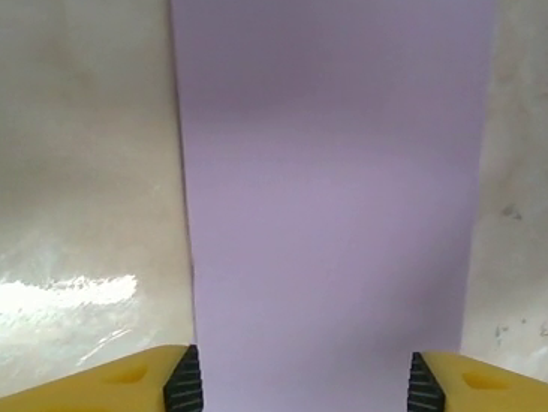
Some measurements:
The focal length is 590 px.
How big is the depth gap between the spot at (x=496, y=324) and the spot at (x=148, y=403)?
(A) 8.5 centimeters
(B) 16.1 centimeters
(C) 30.5 centimeters
(D) 57.8 centimeters
Answer: B
What's the distance from my viewpoint to the sheet at (x=327, y=143)?
(A) 22.3 centimeters
(B) 15.5 centimeters
(C) 32.0 centimeters
Answer: B
Give the depth of the spot at (x=422, y=128) relative to the camera.
(A) 79.9 centimeters
(B) 17.4 centimeters
(C) 48.1 centimeters
(D) 28.9 centimeters
Answer: B
